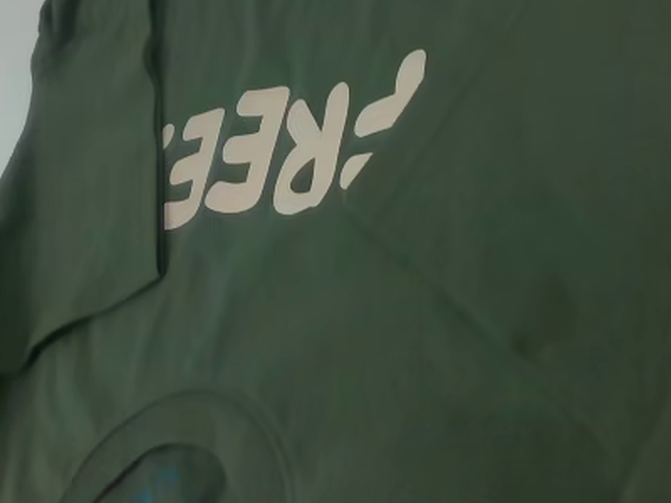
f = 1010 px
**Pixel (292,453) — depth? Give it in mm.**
325

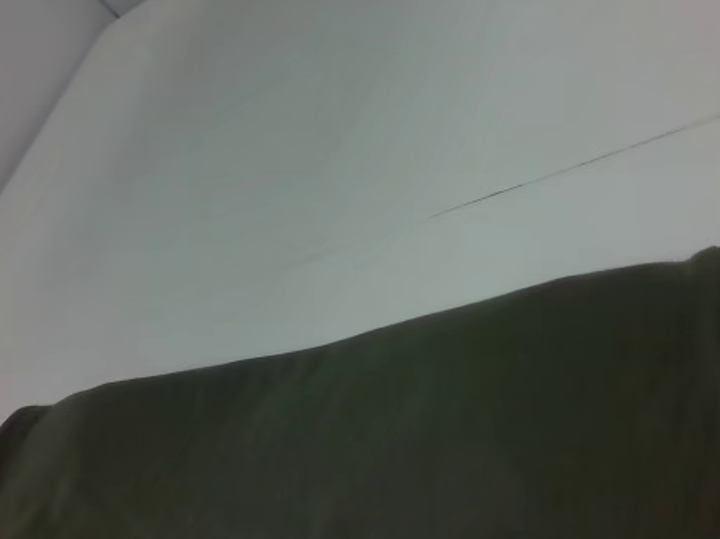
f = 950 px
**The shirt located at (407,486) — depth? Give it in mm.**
371

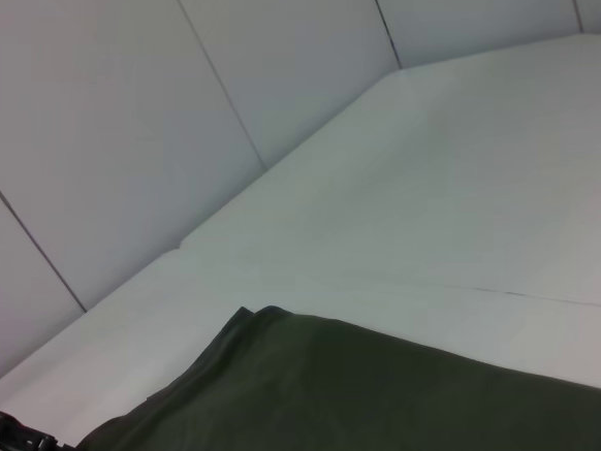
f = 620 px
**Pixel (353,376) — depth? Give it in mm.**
512

